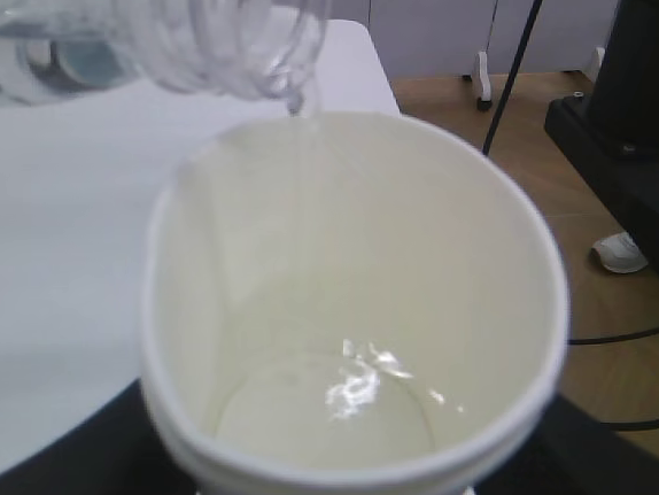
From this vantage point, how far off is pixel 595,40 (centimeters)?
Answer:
212.1 centimeters
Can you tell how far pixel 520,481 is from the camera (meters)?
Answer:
0.090 meters
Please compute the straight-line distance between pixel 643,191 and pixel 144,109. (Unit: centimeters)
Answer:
37.1 centimeters
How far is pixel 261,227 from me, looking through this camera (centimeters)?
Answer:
11.9 centimeters
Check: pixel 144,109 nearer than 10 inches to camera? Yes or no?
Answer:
No
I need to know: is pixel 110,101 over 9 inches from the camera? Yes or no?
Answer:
Yes
